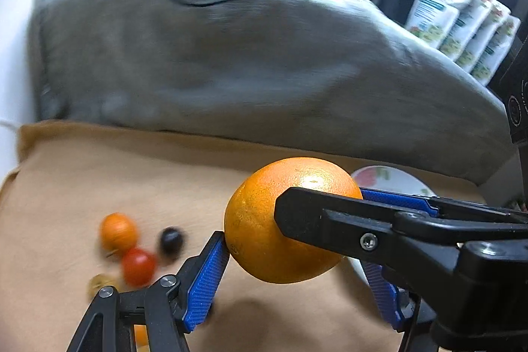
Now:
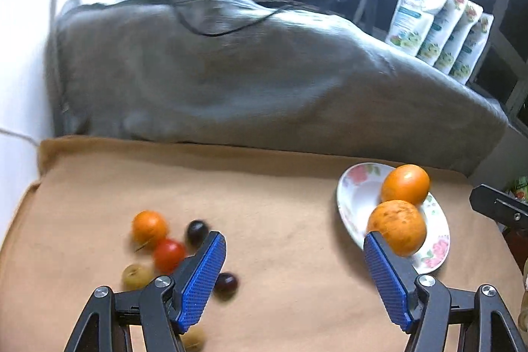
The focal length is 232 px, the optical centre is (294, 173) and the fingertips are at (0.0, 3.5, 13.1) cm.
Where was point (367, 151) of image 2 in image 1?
[377, 153]
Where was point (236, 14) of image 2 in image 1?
out of view
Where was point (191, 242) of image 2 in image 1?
[165, 252]
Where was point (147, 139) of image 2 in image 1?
[126, 126]
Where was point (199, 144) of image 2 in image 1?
[184, 133]
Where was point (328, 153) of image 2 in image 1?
[332, 152]
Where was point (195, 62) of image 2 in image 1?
[181, 37]
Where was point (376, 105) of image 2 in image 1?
[392, 101]
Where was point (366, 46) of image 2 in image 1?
[387, 31]
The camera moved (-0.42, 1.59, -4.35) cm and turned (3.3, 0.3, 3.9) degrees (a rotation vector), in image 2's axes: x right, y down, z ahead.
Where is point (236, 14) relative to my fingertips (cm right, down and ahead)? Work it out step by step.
Match in image 1: out of view, so can't triangulate
Depth ≈ 19.4 cm
Right of the camera ≈ -6.1 cm
Down from the camera ≈ -16.5 cm
From the fingertips = (right, down, depth) − fingertips = (-6.1, -16.5, 19.4) − (0.0, 3.5, 13.1) = (-6.1, -20.0, 6.3) cm
Between the fingers? no
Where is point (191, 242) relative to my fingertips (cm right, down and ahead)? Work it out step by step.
Match in image 1: (165, 252)
Lens distortion: too large to triangulate
Depth ≈ 20.0 cm
Right of the camera ≈ -9.9 cm
Down from the camera ≈ 6.6 cm
From the fingertips = (right, down, depth) − fingertips = (-9.9, 6.6, 20.0) − (0.0, 3.5, 13.1) = (-9.9, 3.1, 6.9) cm
Between the fingers? no
